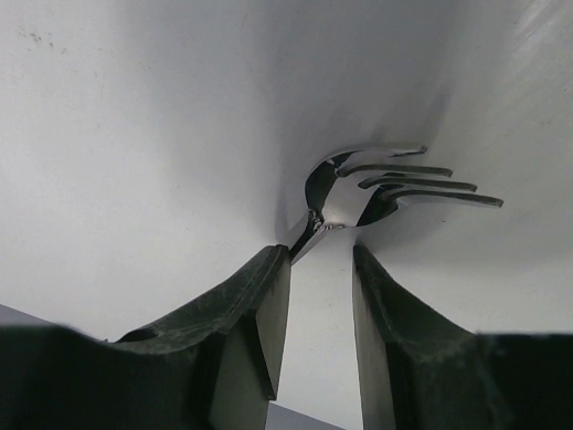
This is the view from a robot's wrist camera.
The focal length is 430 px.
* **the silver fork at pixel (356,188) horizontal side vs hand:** right
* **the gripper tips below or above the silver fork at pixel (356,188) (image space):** below
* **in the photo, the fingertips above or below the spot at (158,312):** above
